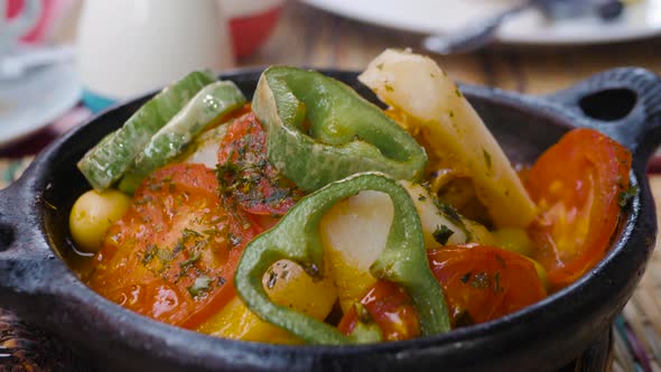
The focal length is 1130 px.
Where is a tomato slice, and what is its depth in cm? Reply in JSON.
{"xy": [462, 289], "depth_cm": 31.0}
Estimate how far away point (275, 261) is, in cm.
30.8
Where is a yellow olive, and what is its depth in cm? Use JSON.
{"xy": [95, 217], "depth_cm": 35.8}
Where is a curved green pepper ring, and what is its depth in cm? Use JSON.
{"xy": [310, 258], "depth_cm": 31.0}
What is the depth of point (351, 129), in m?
0.339
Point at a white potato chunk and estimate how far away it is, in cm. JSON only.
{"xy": [450, 130], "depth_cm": 35.0}
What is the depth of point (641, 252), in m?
0.323
